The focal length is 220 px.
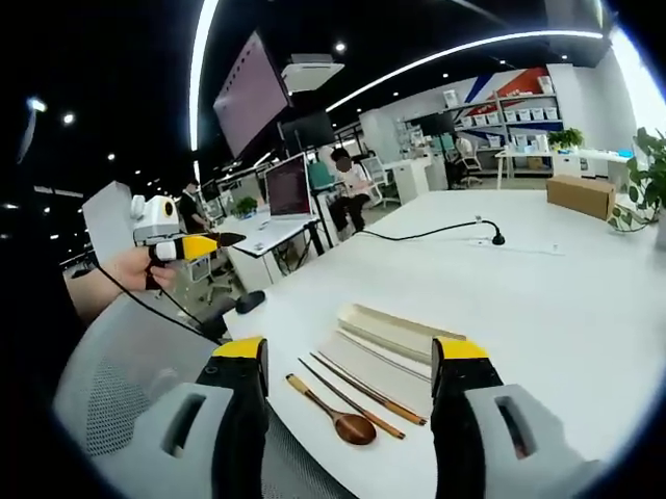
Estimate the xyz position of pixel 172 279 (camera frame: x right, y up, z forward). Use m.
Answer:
(-0.294, -0.061, 0.286)

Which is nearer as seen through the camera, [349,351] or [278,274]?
[349,351]

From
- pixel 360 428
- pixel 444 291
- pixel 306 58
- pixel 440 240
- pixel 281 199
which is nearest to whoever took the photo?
pixel 360 428

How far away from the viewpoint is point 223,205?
12.763 feet

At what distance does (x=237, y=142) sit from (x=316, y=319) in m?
0.924

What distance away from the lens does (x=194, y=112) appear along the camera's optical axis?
2.769 m

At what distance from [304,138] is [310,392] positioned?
7.927 feet

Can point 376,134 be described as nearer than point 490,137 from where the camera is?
No

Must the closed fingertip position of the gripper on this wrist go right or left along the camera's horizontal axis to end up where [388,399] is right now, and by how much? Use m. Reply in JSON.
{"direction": "right", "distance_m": 0.046}

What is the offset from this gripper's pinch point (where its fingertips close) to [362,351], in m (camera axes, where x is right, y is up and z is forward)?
(0.017, -0.123, 0.201)

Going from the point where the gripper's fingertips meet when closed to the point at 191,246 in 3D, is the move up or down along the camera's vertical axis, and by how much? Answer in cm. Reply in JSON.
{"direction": "up", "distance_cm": 5.0}

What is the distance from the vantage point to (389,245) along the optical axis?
27.28 inches

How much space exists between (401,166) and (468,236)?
11.915 feet

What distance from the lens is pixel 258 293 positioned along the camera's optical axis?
23.30 inches

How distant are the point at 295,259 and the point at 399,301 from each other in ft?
7.786

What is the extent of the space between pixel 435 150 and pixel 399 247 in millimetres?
4377

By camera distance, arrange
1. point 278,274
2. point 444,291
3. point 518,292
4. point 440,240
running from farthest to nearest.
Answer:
point 278,274
point 440,240
point 444,291
point 518,292

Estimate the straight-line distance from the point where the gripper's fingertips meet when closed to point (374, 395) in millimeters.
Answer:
193

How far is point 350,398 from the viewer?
25.0cm

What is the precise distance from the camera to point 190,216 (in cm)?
281.9

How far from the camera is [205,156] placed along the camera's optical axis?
4.472m

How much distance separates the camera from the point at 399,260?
1.923 ft

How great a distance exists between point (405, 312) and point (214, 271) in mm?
3113

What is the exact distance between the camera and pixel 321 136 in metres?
2.298

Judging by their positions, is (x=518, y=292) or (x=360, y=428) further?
(x=518, y=292)

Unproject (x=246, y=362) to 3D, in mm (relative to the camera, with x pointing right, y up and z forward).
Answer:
(-42, -51, 78)

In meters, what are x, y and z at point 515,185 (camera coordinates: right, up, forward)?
(3.352, 1.135, 3.268)
